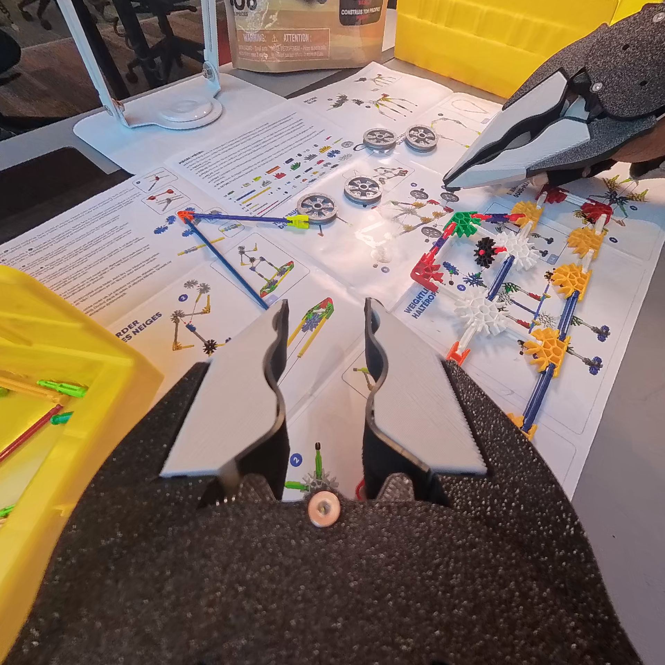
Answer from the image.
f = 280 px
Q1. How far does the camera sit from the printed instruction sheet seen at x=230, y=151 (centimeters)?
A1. Maybe 31.1 cm.

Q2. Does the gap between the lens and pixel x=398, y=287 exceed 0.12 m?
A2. yes

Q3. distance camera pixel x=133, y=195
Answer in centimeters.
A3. About 26.9 cm.

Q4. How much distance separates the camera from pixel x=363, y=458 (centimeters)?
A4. It's 14.1 cm away.

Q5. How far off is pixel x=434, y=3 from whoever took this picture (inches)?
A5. The camera is 14.7 in from pixel x=434, y=3.

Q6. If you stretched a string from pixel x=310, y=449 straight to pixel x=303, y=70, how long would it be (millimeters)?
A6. Estimated: 538 mm.

